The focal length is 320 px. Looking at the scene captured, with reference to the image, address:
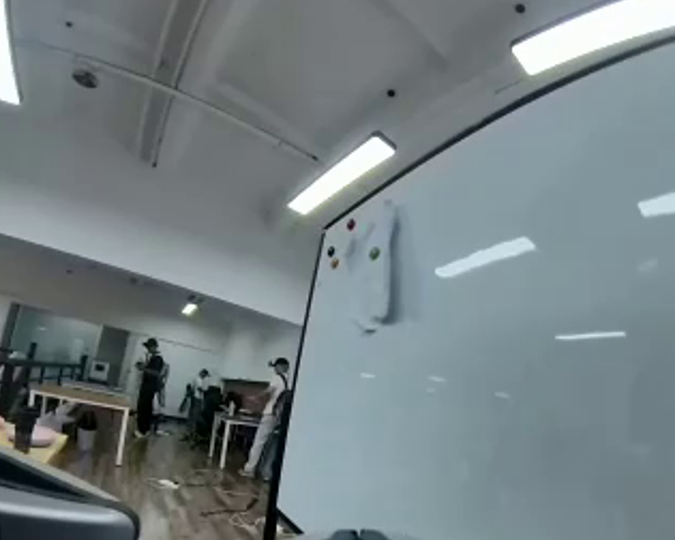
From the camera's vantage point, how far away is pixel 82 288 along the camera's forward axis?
4.326 metres

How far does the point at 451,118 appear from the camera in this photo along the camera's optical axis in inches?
94.79

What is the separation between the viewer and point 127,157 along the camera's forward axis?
11.080 feet

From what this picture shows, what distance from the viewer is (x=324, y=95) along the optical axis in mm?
2612

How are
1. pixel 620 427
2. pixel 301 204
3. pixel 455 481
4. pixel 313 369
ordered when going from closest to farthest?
pixel 620 427 < pixel 455 481 < pixel 313 369 < pixel 301 204

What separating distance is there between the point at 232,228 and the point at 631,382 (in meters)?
3.976

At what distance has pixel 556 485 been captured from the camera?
0.840 feet

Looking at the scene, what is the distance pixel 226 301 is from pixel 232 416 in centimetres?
182.7

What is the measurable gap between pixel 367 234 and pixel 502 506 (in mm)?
664

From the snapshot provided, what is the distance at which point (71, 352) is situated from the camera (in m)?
4.213

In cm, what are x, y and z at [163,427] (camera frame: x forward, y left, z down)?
(451.8, 290.7, 238.8)

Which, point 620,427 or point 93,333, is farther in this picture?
point 93,333

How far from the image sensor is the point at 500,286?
1.465 ft

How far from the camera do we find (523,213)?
1.512 feet

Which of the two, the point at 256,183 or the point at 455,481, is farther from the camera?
the point at 256,183

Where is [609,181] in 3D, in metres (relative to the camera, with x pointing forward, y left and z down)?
(0.358, -0.344, -0.140)

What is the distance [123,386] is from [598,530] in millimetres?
5775

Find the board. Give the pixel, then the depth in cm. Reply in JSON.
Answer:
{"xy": [628, 363], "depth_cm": 25.7}
